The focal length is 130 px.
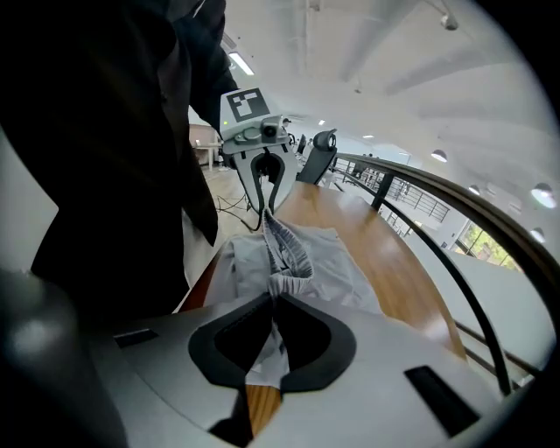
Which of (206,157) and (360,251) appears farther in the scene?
(206,157)

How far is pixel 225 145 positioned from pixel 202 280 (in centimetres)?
21.4

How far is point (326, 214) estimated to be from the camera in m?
0.469

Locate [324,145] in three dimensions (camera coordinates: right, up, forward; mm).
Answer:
(367, 642, 891)

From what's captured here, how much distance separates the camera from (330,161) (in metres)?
0.816

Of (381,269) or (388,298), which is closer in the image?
(388,298)

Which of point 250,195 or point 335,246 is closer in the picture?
point 250,195

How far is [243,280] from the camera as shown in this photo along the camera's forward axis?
7.77 inches

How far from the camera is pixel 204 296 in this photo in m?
0.170

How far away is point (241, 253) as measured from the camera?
9.49 inches

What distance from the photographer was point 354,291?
200 mm

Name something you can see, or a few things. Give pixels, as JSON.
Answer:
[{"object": "pants", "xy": [305, 262]}]

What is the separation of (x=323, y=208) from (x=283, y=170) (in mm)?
378

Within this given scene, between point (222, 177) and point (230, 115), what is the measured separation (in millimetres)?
3637

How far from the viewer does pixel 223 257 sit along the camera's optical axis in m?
0.233

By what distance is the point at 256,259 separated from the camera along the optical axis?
0.234m

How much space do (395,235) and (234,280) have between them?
592mm

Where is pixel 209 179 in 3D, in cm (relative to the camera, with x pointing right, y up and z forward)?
(-165.8, 119.8, 293.3)
